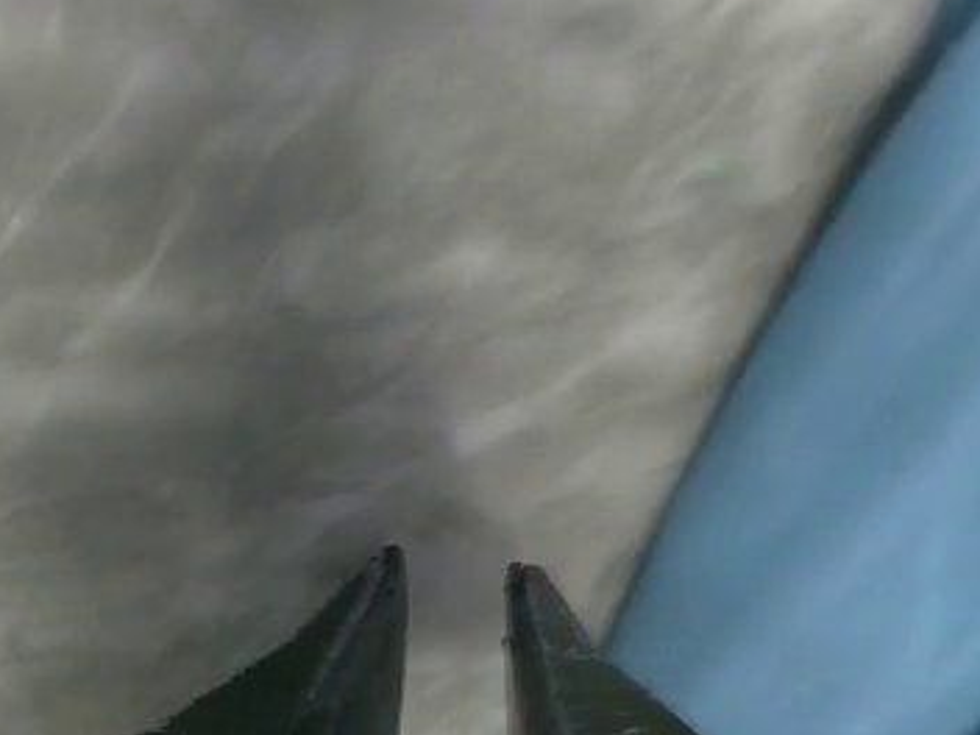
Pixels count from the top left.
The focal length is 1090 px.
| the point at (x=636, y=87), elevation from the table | 0.0 cm. |
